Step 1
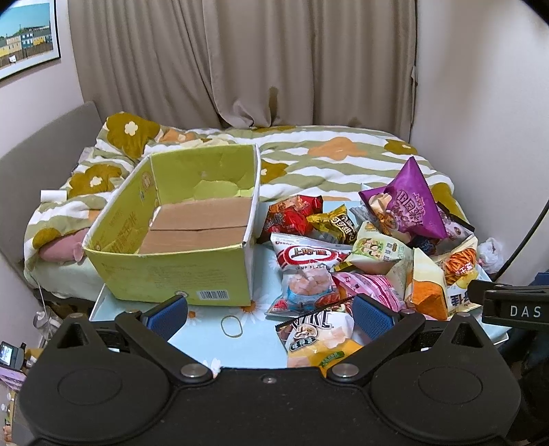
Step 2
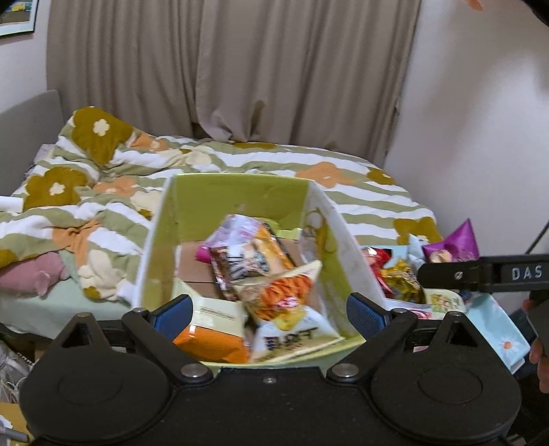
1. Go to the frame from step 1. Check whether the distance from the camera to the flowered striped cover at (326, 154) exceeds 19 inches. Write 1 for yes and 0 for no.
1
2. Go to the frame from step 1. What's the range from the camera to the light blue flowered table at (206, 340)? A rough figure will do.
Estimated at 13 inches.
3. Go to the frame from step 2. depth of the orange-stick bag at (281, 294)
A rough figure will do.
The depth is 11 inches.
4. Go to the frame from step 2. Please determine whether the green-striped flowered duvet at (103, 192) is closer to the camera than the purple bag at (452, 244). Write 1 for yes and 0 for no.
0
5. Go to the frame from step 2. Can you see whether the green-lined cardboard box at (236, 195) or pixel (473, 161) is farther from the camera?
Pixel (473, 161) is more distant.
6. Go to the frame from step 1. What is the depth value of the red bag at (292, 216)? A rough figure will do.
Roughly 16 inches.
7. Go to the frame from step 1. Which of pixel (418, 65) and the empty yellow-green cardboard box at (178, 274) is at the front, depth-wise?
The nearer one is the empty yellow-green cardboard box at (178, 274).
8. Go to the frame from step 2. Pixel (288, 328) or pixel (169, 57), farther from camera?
Pixel (169, 57) is deeper.
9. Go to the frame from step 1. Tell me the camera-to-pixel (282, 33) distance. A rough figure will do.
The camera is 43 inches from pixel (282, 33).
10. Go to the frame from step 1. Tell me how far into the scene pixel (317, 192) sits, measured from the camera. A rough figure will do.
The camera is 35 inches from pixel (317, 192).
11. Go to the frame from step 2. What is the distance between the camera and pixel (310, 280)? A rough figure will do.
Roughly 12 inches from the viewpoint.
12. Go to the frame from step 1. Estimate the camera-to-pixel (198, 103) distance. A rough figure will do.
Estimated at 58 inches.
